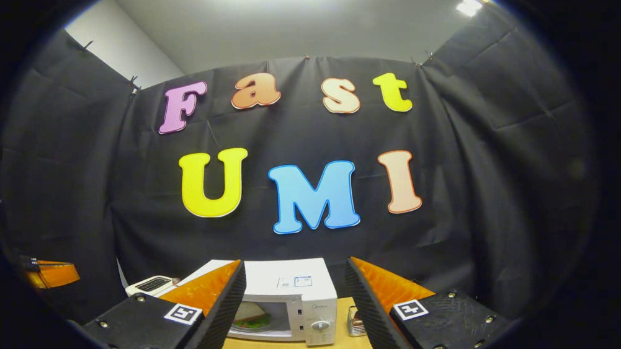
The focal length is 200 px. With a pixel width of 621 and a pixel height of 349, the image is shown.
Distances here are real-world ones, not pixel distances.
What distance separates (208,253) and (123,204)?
0.47 metres

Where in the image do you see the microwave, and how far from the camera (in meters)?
(290, 293), 0.386 meters

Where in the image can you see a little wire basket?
[355,321]

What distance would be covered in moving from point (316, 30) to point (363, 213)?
1.97m

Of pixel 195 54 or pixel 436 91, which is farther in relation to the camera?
pixel 195 54

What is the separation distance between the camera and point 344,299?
0.67 metres

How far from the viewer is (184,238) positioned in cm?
66.8

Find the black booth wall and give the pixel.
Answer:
(79, 200)

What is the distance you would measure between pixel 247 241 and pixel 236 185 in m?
0.26

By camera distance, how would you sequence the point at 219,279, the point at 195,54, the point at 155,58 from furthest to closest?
the point at 195,54 > the point at 155,58 > the point at 219,279

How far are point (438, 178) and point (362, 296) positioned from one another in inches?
36.32

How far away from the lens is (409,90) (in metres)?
0.91

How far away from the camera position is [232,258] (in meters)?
0.69

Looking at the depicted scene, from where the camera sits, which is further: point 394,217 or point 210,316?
point 394,217

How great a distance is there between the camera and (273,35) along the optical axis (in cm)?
152.0

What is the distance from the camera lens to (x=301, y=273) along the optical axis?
0.52m

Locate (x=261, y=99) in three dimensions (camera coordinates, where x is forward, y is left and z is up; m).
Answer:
(0.831, 0.217, 0.393)

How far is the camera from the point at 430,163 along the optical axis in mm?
832

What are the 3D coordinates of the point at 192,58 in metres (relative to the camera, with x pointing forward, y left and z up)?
(1.580, 1.294, 1.530)

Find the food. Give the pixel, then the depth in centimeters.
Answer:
(254,319), 43.1 centimeters

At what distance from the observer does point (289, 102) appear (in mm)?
847
